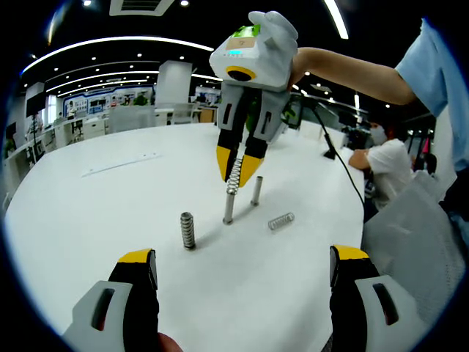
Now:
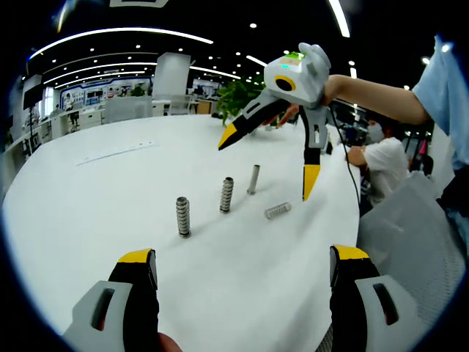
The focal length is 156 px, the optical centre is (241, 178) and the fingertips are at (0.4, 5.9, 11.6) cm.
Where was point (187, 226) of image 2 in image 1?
[192, 240]
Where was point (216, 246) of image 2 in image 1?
[220, 258]
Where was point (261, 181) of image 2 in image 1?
[264, 192]
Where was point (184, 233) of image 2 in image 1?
[189, 246]
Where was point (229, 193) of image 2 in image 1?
[232, 204]
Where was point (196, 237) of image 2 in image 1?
[200, 249]
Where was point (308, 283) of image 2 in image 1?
[311, 290]
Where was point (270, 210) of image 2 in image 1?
[273, 221]
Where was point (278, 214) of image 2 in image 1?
[281, 225]
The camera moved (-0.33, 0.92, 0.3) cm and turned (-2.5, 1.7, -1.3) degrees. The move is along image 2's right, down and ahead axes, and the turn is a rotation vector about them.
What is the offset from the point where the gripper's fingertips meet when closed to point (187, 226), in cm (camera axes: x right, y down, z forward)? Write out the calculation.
Match in image 1: (192, 240)
Lens distortion: small
With the camera's turn undone = (192, 240) rotated by (2.5, -1.7, 1.3) degrees = (186, 232)
Shift in y = 232 - 226 = 6 px, too small to triangulate
Depth by eye ≈ 18.0 cm
Right of the camera ≈ -6.6 cm
Down from the camera ≈ 6.0 cm
From the fingertips = (right, down, depth) - fingertips = (-6.6, 6.0, 18.0) - (0.4, 5.9, 11.6) = (-7.0, 0.1, 6.4) cm
Between the fingers? no
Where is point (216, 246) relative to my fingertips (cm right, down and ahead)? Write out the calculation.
Match in image 1: (220, 258)
Lens distortion: small
With the camera's turn undone = (220, 258) rotated by (2.5, -1.7, 1.3) degrees = (214, 249)
Shift in y = 249 - 246 = 3 px, too small to triangulate
Depth by eye ≈ 18.4 cm
Right of the camera ≈ -3.1 cm
Down from the camera ≈ 8.6 cm
From the fingertips = (right, down, depth) - fingertips = (-3.1, 8.6, 18.4) - (0.4, 5.9, 11.6) = (-3.5, 2.7, 6.8) cm
Between the fingers? no
